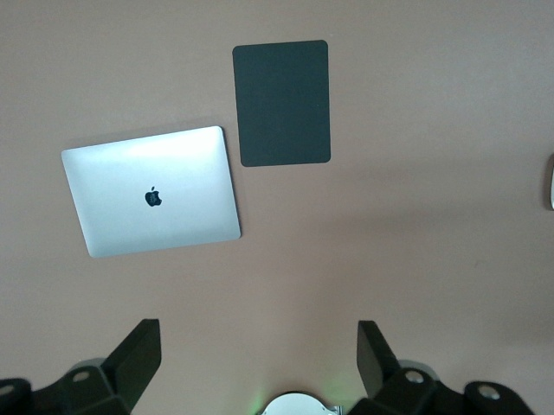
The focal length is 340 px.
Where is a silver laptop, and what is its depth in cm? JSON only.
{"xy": [157, 192], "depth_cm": 62.3}
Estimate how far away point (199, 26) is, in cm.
56.8
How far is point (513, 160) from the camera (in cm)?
60.7
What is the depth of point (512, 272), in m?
0.653
